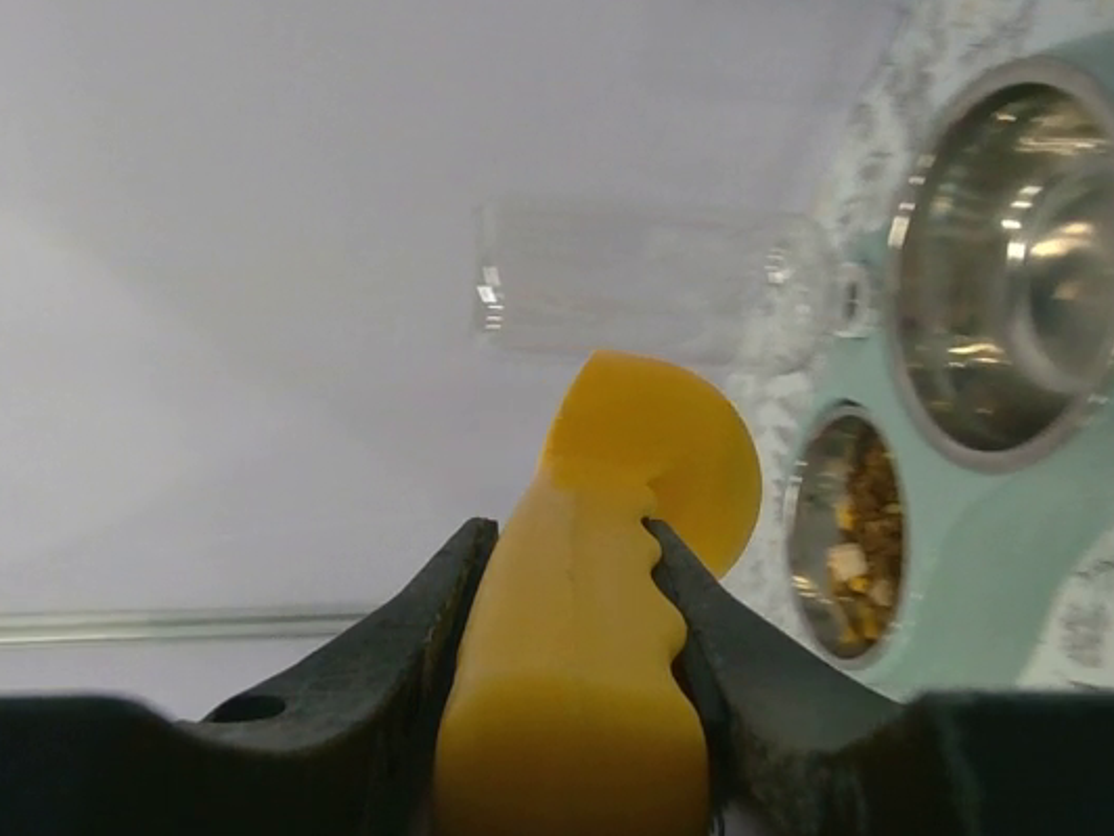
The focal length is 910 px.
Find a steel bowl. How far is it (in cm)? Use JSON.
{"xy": [1016, 227], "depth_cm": 32.0}
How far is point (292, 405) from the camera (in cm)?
73.2
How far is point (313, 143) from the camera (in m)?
0.527
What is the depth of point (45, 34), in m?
0.456
